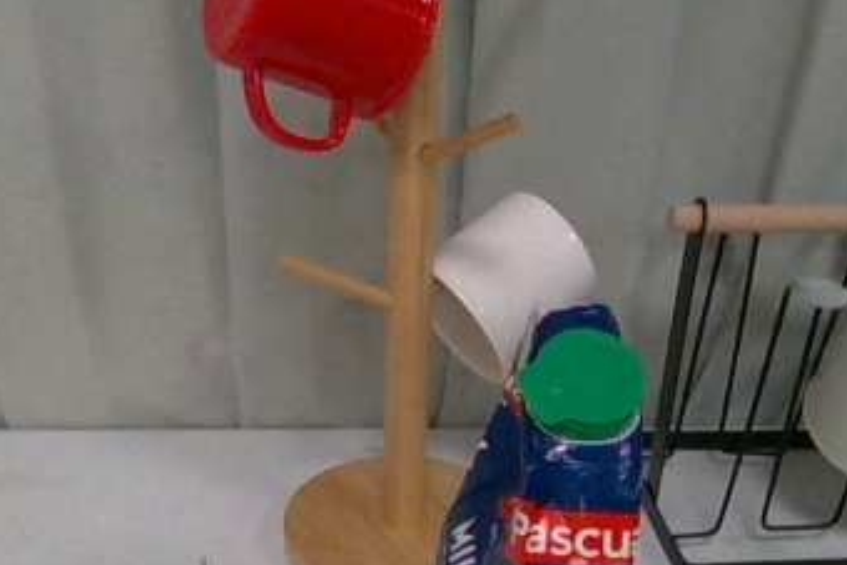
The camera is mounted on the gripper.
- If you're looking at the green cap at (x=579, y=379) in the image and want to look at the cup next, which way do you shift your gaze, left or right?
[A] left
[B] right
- A
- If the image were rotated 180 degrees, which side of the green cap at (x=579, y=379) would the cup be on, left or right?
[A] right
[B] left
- A
